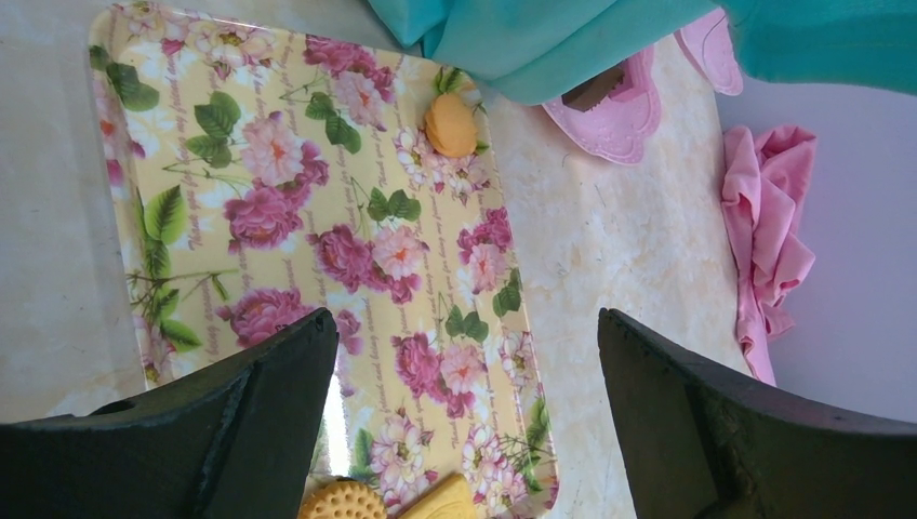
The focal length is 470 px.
Which way does the teal cloth at (x=533, y=45) have to go in the picture to reach the floral tray at (x=294, y=205)? Up or down?

Down

Considering only the image's vertical axis, to reach the teal cloth at (x=533, y=45), which way does the brown snack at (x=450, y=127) need to move?

Up

Horizontally in the frame, is the brown snack to the right or left of the hand?

Left

Which way across the photo must the floral tray at (x=294, y=205) be dragged so that it reaches the brown snack? Answer right or left.

Right

